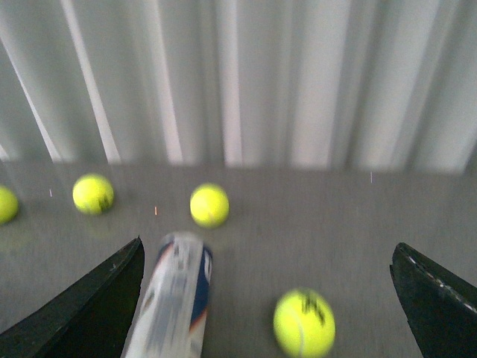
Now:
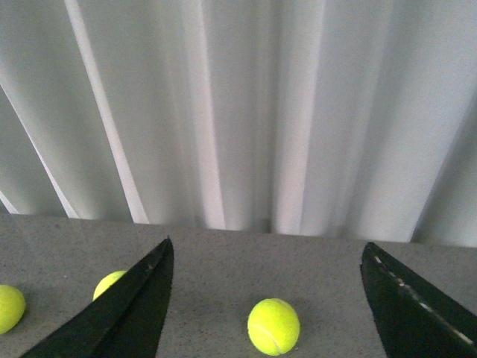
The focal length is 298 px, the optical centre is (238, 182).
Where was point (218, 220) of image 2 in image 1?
[177, 152]
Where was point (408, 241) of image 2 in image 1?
[326, 165]
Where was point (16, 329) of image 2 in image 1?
[12, 222]
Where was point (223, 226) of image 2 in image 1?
[181, 156]
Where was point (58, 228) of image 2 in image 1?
[44, 168]
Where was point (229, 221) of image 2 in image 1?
[186, 153]
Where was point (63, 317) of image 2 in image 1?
[49, 215]
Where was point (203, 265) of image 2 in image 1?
[163, 183]
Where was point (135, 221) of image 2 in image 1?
[108, 157]
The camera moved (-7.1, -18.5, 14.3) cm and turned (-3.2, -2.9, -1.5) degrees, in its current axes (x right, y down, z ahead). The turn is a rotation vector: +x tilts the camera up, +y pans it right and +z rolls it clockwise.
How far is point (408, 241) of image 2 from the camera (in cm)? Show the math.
In image 1: (326, 165)
Lens distortion: small
Corrected for the turn = (326, 165) rotated by (3.2, 2.9, 1.5) degrees = (344, 150)
Shift in y = 150 - 241 = -91 px
Pixels from centre = 150 - 182 = -32 px
Depth = (focal length * move down - pixels from centre * move ahead) / shift = (298 * (-18.5) - (-32) * 14.3) / (-91) = (-5513 - (-457.6)) / (-91) = -5055.4 / (-91) = 55.6 cm
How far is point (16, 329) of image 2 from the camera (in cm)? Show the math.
In image 1: (12, 222)
Lens distortion: small
Corrected for the turn = (12, 222) rotated by (3.2, 2.9, 1.5) degrees = (35, 199)
Shift in y = 199 - 329 = -130 px
Pixels from centre = 199 - 182 = 17 px
Depth = (focal length * move down - pixels from centre * move ahead) / shift = (298 * (-18.5) - 17 * 14.3) / (-130) = (-5513 - 243.1) / (-130) = -5756.1 / (-130) = 44.3 cm
